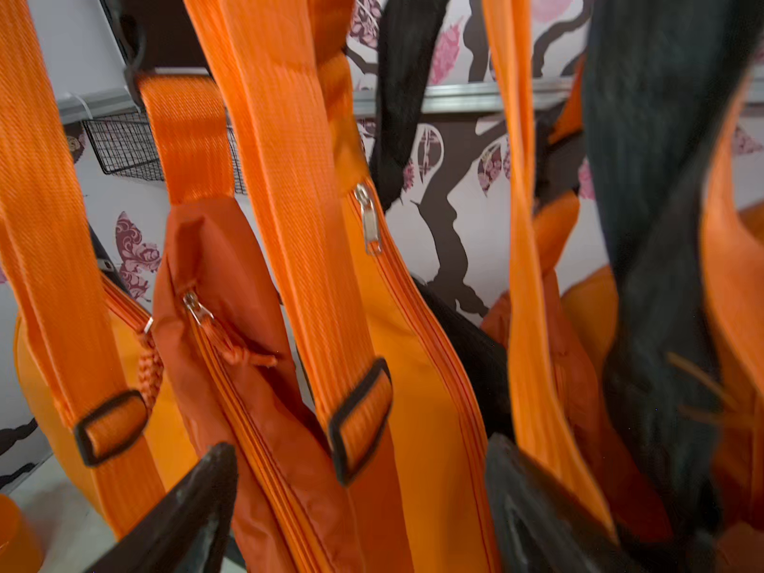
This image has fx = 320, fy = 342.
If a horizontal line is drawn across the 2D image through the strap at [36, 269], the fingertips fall below it.
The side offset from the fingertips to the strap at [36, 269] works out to 13 centimeters left.
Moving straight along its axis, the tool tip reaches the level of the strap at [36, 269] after 5 centimeters.
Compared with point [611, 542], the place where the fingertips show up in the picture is higher.
